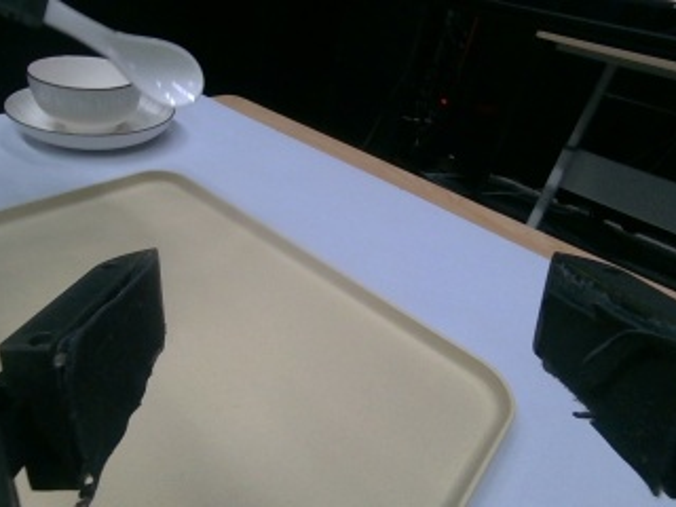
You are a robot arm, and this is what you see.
How much distance separates the camera from the point at (598, 32)? Reply in plain English. -> 49.4 inches, roughly.
How much distance separates the camera from the point at (309, 389)? Reply in plain English. -> 10.8 inches, roughly.
How much distance separates the camera from the point at (334, 246)? Reply in plain English. -> 16.1 inches, roughly.
How much distance separates the camera from the point at (531, 446)? Reply in plain English. -> 10.9 inches, roughly.
